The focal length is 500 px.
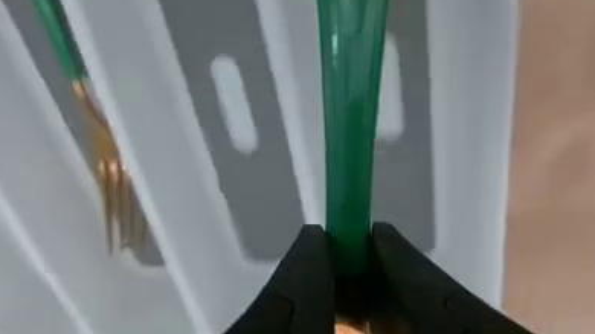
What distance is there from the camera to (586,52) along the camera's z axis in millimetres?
172

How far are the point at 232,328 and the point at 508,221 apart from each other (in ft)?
0.616

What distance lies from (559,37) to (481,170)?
58 mm

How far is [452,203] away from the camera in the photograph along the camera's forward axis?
8.37 inches

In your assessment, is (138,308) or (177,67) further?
(138,308)

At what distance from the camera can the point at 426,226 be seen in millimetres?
221

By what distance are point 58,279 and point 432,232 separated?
171 mm

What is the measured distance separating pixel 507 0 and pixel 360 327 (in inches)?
4.95

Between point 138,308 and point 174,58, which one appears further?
point 138,308

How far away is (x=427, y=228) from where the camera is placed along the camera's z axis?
0.221 meters

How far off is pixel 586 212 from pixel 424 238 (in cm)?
6.9

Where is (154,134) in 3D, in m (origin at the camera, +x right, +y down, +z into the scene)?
(-0.055, -0.012, 0.190)

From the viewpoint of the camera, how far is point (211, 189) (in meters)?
0.212

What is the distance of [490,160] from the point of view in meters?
0.199

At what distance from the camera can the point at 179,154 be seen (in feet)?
0.649

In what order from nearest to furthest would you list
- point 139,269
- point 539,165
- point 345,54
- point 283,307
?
point 283,307
point 345,54
point 539,165
point 139,269

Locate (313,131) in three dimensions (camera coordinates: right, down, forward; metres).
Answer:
(0.006, -0.013, 0.190)

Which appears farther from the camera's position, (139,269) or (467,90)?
(139,269)

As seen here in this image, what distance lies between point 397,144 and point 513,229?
0.239 ft

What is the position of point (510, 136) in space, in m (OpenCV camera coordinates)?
(0.083, -0.012, 0.193)

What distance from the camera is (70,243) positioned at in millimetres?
219

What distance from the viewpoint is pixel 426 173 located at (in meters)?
0.204

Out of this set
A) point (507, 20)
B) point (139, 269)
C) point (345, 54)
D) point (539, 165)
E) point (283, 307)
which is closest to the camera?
point (283, 307)
